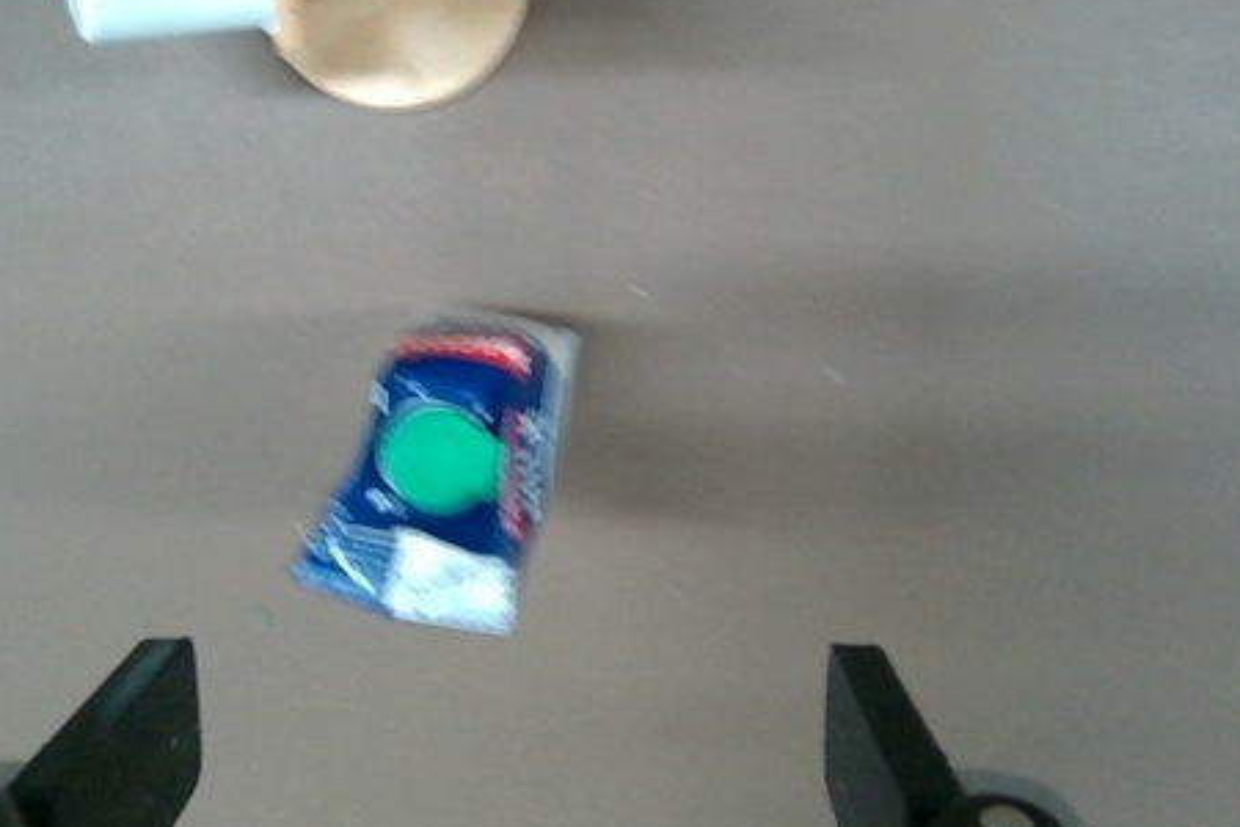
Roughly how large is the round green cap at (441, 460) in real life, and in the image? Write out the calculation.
Physical span: about 3.7 cm
Opposite edges: (378, 460), (500, 460)
Apparent span = 500 - 378 = 122 px
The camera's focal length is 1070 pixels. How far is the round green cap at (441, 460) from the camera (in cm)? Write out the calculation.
Distance = focal length * physical span / apparent span = 1070 * 3.7 / 122 = 32.5 cm
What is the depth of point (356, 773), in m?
0.551
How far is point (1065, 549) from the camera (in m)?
0.530
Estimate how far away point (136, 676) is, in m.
0.136
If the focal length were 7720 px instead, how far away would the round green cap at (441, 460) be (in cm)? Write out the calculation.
Distance = focal length * physical span / apparent span = 7720 * 3.7 / 122 = 234.1 cm
